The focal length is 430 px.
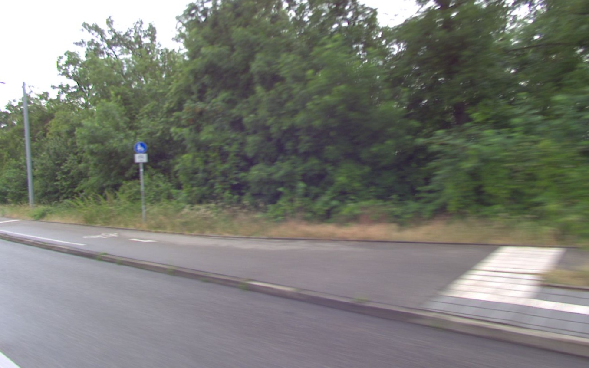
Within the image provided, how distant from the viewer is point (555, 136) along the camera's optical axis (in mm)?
11134

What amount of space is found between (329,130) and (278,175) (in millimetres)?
1942

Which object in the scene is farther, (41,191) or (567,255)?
(41,191)

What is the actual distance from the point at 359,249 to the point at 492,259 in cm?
243

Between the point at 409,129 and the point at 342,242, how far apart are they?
18.0 feet

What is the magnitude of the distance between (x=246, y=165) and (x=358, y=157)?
3.70 m

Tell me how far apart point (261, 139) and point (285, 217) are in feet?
9.09

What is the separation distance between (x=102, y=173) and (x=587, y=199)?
18907 mm

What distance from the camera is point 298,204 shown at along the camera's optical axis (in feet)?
41.3

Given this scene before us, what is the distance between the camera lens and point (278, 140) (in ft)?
52.6

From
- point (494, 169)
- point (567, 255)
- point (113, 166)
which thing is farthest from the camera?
point (113, 166)

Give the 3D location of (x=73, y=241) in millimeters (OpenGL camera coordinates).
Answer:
(-6919, -1744, -13108)

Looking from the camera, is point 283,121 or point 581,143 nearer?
point 581,143

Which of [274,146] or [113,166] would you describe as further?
[113,166]

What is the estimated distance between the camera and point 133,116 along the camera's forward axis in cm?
2718

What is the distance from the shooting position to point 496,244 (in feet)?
27.3

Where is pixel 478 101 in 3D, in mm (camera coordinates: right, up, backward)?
(6973, 3035, -17002)

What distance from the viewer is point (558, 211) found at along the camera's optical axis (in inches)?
343

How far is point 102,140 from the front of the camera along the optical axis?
2032 cm

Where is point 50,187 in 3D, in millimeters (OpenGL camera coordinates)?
(-17146, -239, -29352)

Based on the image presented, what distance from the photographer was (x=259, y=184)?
1320 cm

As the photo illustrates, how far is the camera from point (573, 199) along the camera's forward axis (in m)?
8.73

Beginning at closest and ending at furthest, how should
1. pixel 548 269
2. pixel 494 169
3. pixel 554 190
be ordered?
pixel 548 269
pixel 554 190
pixel 494 169
